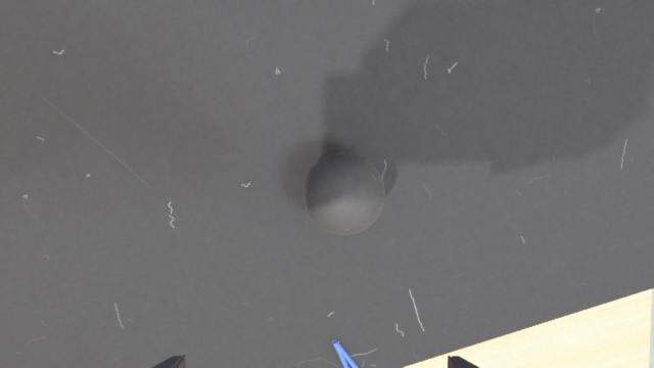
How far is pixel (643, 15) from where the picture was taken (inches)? 9.9 inches
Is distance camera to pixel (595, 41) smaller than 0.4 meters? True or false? true
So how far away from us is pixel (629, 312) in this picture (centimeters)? 33.2 centimeters
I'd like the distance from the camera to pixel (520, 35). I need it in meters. 0.248 meters
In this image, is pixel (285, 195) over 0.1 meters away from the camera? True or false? true
